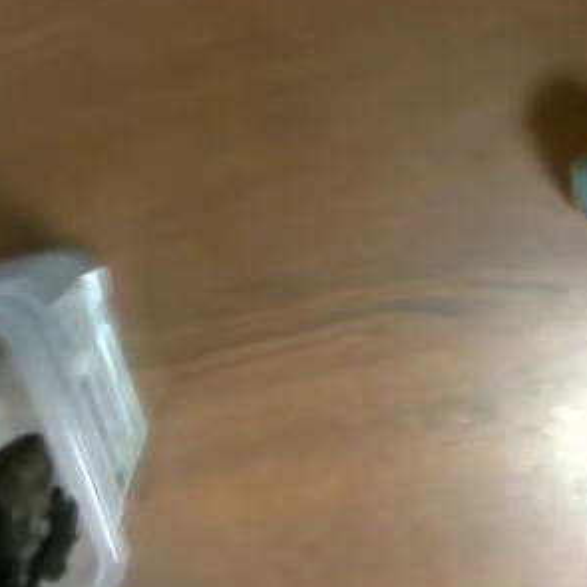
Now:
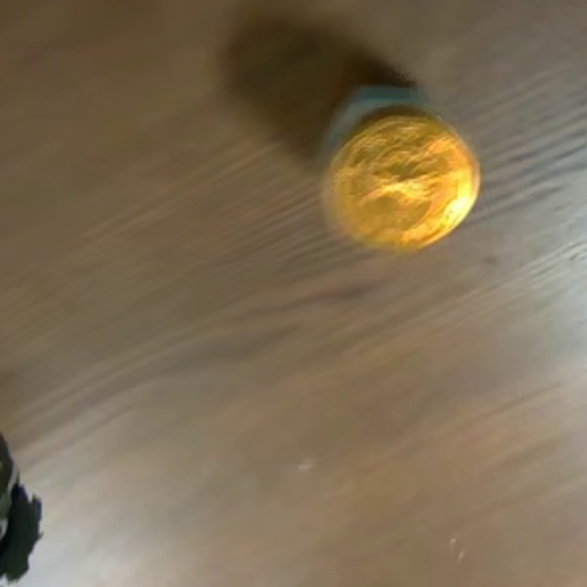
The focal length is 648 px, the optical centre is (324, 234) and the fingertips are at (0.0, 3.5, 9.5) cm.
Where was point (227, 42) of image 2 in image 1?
[535, 88]
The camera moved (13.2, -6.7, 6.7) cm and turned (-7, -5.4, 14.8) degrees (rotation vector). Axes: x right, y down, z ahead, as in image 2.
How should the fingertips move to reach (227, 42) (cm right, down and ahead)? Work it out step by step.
Same point in image 1: (535, 88)
Lens distortion: small
With the camera's turn undone = (535, 88) rotated by (7, 5.4, -14.8) degrees = (556, -66)
Disparity in x = 556 - 227 = 329 px
Pixels from centre = 556 - 324 = 232 px
Depth = (focal length * move right - pixels from centre * move ahead) / disparity = (648 * 13.2 - 232 * 6.7) / 329 = (8553.6 - 1554.4) / 329 = 6999.2 / 329 = 21.3 cm
Right of the camera = (x - centre x) * depth / focal length = (227 - 324) * 21.3 / 648 = -3.2 cm
Down from the camera = (y - centre y) * depth / focal length = (42 - 234) * 21.3 / 648 = -6.3 cm
From the fingertips = (right, down, depth) - fingertips = (-3.2, -6.3, 21.3) - (0.0, 3.5, 9.5) = (-3.2, -9.8, 11.8) cm
Would the fingertips close on that exact spot? no
